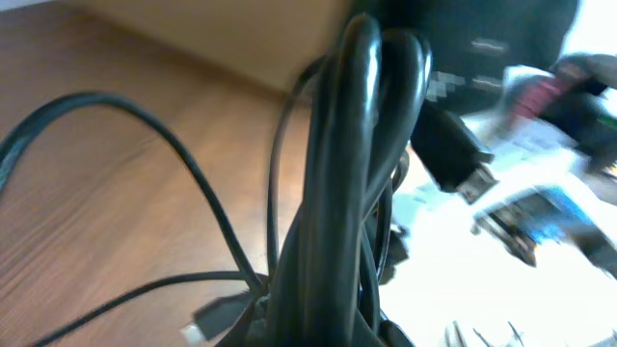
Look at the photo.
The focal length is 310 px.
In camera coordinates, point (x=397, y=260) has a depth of thirty-five centimetres.
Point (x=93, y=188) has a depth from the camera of forty-two centimetres.
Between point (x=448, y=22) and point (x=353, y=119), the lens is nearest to point (x=353, y=119).
